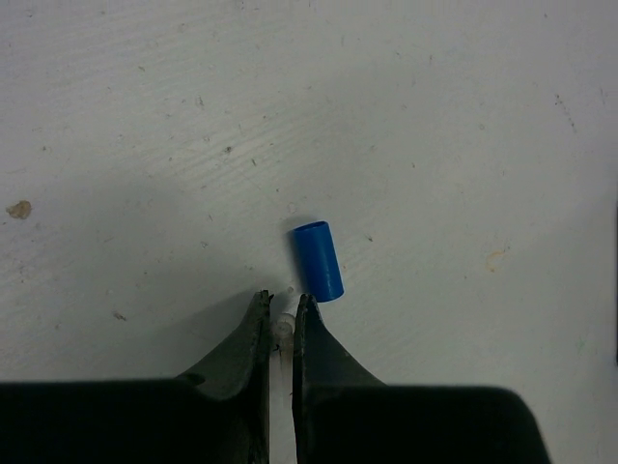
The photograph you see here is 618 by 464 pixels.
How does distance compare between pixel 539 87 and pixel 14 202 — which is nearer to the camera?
pixel 14 202

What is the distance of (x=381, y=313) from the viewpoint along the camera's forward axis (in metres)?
0.180

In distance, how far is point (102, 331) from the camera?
0.435 feet

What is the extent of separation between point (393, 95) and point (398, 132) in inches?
0.69

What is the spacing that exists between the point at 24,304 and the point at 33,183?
4.0cm

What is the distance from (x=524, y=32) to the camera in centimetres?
20.7

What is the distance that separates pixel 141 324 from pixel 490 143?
0.189 metres

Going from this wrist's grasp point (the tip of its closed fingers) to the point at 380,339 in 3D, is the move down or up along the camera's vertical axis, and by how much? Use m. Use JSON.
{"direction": "down", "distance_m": 0.026}

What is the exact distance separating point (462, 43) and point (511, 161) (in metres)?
0.069

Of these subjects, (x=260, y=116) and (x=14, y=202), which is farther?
(x=260, y=116)

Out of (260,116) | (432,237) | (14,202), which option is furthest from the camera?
(432,237)

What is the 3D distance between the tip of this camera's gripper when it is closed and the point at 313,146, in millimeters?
64

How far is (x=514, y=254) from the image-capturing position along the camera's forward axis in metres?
0.214

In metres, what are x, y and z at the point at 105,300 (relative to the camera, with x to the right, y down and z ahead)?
(-0.074, 0.023, 0.132)

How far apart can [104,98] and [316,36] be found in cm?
8.7

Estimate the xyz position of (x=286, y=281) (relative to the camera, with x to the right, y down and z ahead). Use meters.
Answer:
(-0.012, 0.020, 0.159)

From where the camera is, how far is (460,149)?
0.193 meters

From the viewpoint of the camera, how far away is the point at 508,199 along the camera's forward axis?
0.687 feet

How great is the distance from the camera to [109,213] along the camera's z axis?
131mm

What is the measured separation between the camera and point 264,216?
0.154m

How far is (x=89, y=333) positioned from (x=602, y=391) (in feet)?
1.030

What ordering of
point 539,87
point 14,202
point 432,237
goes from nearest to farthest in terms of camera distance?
point 14,202 < point 432,237 < point 539,87

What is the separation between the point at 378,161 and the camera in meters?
0.174

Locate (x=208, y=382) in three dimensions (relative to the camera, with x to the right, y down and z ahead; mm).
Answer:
(-19, 26, 66)

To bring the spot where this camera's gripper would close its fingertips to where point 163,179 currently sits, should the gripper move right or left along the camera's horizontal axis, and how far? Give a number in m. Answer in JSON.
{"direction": "left", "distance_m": 0.047}

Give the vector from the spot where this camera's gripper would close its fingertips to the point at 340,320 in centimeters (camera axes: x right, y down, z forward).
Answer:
(2.0, 1.4, 2.3)
